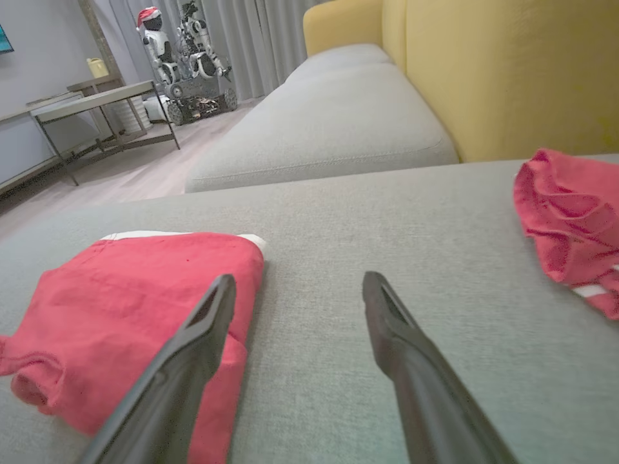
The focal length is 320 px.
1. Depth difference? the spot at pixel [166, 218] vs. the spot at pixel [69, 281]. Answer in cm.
20.7 cm
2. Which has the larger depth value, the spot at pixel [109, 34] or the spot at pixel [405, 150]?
the spot at pixel [109, 34]
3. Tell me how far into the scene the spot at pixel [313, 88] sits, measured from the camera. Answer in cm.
107.1 cm
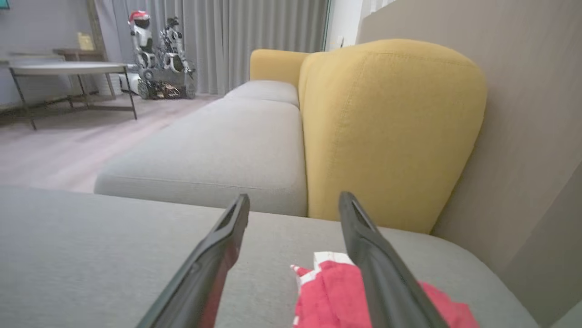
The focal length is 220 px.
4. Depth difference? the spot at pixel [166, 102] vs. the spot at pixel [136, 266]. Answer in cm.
245.7 cm
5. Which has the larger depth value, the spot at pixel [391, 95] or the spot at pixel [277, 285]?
the spot at pixel [391, 95]
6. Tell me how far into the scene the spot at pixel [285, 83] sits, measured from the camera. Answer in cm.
243.3 cm
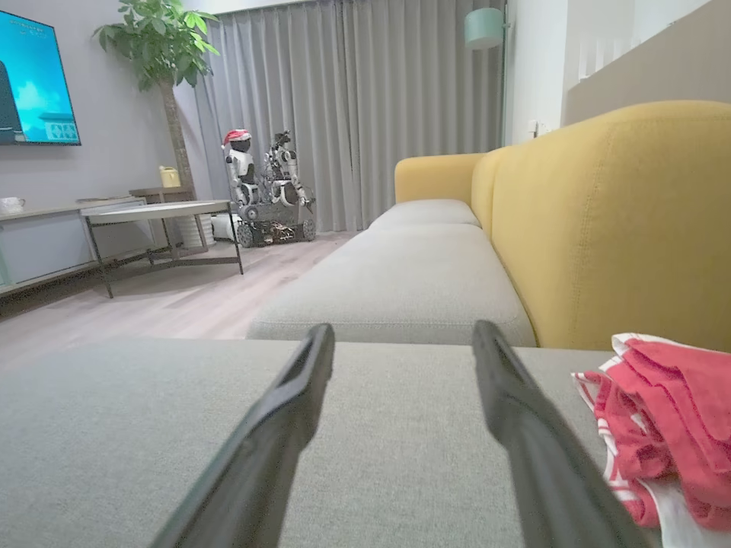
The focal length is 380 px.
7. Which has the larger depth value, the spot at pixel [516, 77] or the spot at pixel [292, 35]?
the spot at pixel [292, 35]
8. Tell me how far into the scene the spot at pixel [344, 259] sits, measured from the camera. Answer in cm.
107.4 cm
